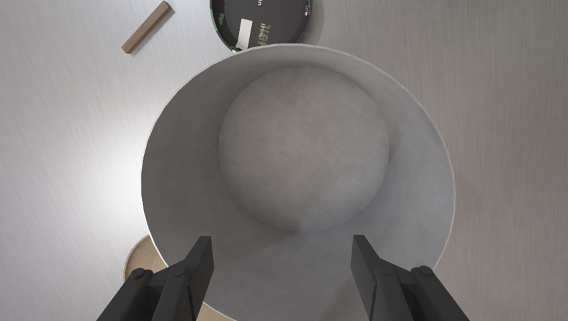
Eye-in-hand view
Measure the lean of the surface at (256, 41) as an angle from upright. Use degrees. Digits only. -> 90
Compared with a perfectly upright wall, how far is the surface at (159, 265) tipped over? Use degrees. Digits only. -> 90
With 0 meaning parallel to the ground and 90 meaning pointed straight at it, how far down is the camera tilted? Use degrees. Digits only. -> 73
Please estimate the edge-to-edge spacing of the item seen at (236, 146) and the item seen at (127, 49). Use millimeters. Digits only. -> 115
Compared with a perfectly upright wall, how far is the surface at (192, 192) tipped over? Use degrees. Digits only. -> 0
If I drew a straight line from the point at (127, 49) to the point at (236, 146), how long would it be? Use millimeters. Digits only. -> 165
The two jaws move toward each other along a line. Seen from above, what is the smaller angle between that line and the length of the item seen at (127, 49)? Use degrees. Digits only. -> 38
